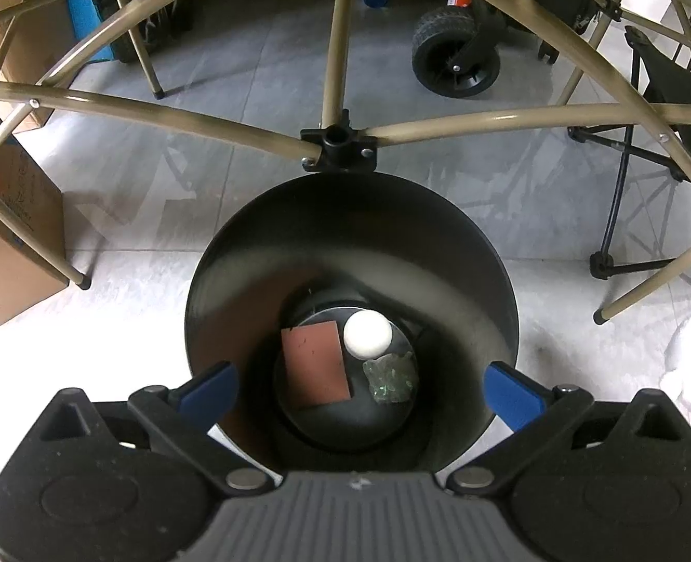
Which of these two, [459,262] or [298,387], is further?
[298,387]

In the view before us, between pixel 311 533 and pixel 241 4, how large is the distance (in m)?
1.133

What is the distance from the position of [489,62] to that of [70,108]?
656mm

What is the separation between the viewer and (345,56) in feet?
0.804

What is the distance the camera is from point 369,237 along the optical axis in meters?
0.340

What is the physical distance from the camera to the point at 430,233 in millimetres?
300

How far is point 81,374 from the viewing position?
476 millimetres

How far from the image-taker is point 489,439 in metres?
0.457

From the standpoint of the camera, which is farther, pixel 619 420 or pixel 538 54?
pixel 538 54

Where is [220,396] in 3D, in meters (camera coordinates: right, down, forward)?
(-0.042, 0.039, 0.121)

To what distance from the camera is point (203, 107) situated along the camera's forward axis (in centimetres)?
66.6

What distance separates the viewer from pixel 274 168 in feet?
1.999

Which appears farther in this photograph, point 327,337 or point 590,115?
point 327,337

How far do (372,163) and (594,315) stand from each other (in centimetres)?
48.2

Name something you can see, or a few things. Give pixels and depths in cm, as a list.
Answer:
- black bin [240,256]: 28.3 cm

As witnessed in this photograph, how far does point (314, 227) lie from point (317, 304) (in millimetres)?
179

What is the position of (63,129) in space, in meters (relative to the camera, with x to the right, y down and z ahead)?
(-0.651, -0.337, 0.661)

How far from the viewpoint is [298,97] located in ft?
2.208
